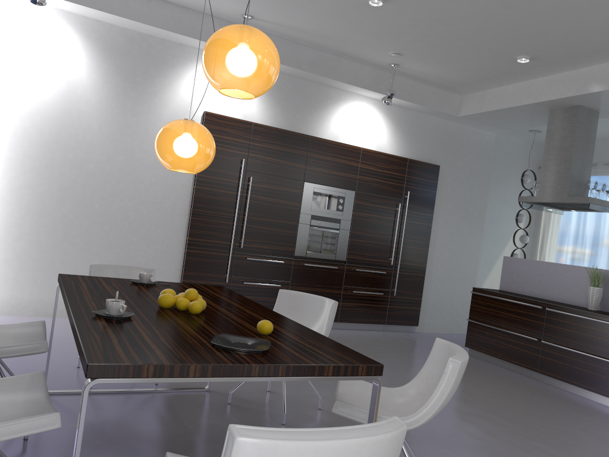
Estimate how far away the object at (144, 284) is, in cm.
349.0
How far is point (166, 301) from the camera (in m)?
2.682
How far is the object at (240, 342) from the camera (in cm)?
212.8
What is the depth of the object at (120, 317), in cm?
235.3
